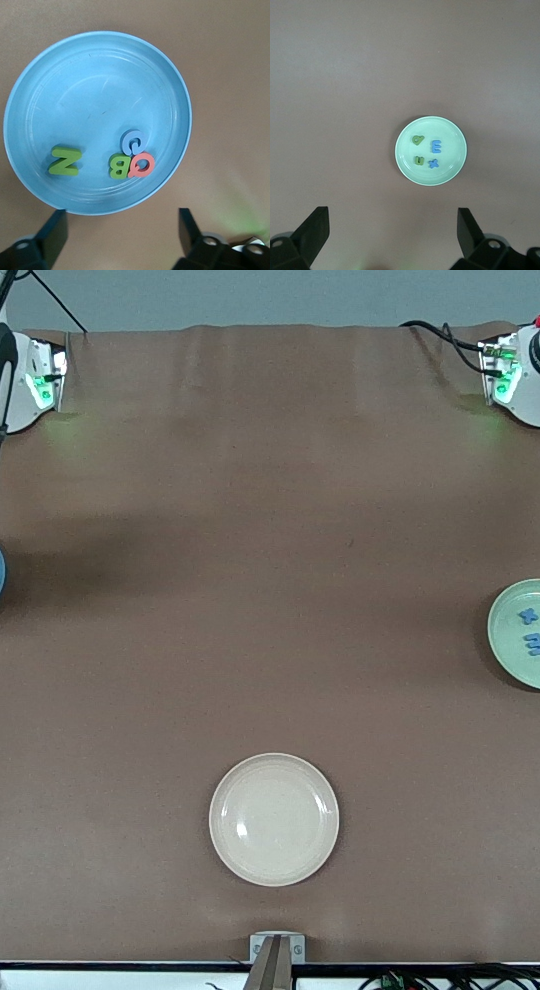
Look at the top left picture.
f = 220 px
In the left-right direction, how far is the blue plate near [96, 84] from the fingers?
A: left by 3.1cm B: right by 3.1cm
A
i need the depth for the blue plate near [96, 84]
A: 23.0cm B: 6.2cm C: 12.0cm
A
